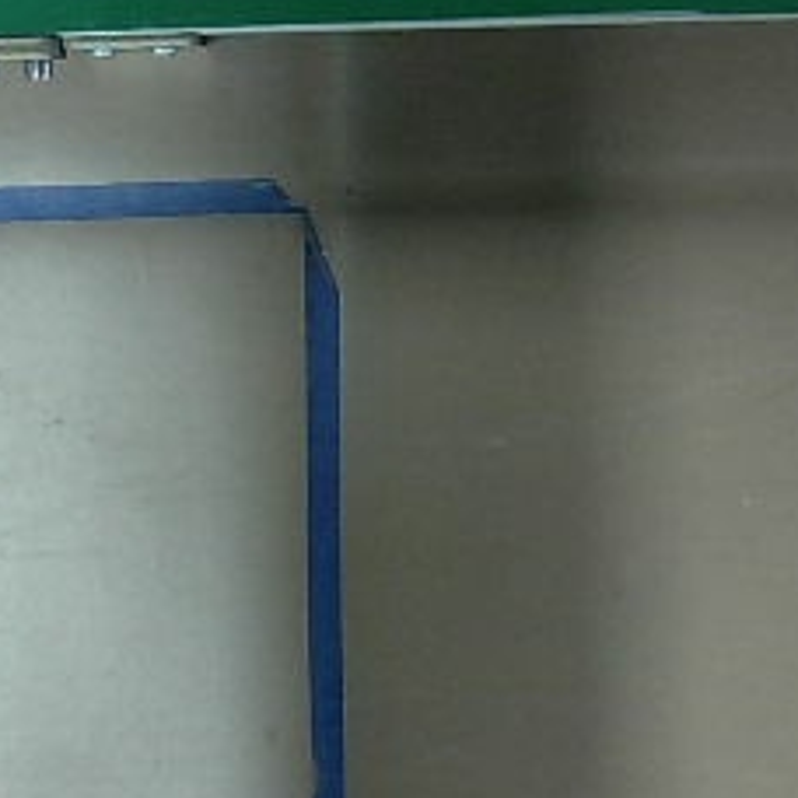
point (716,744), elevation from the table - 0.0 centimetres.
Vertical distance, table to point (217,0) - 7.2 centimetres.
